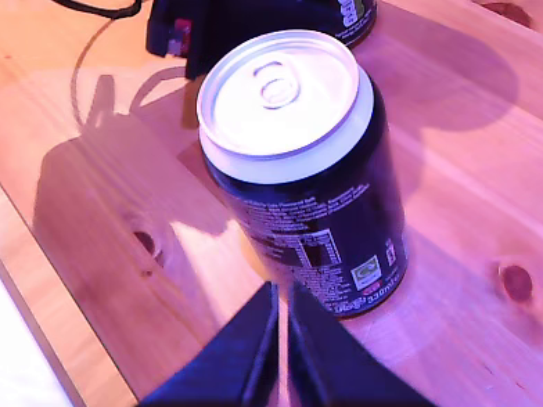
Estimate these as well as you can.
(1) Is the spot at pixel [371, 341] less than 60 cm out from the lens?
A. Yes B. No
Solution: A
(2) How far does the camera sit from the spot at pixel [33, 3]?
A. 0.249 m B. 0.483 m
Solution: B
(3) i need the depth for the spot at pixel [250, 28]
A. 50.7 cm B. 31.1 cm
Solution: B
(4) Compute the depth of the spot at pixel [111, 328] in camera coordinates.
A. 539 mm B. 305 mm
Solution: B
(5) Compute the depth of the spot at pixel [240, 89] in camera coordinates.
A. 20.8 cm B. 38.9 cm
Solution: A
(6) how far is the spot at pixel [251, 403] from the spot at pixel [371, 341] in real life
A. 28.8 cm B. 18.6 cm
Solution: B
